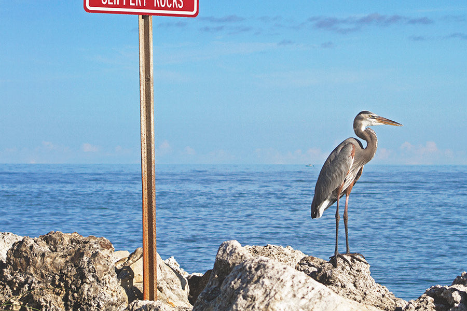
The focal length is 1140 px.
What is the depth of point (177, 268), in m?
11.914
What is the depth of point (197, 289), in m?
10.969
